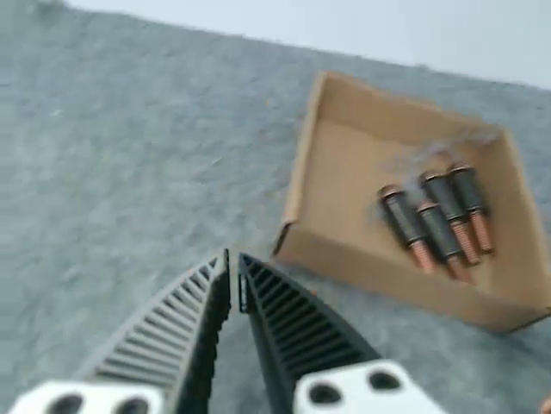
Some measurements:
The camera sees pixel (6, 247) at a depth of 8 in.
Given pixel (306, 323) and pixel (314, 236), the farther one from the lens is pixel (314, 236).
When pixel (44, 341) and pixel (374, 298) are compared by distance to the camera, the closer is pixel (44, 341).
